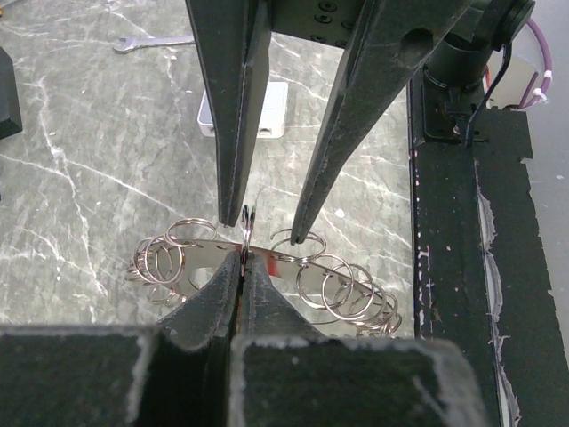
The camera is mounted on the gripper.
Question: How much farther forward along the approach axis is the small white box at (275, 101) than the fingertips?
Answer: approximately 31.4 cm

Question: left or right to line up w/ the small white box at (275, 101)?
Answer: right

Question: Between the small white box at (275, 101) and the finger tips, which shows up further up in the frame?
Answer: the small white box at (275, 101)

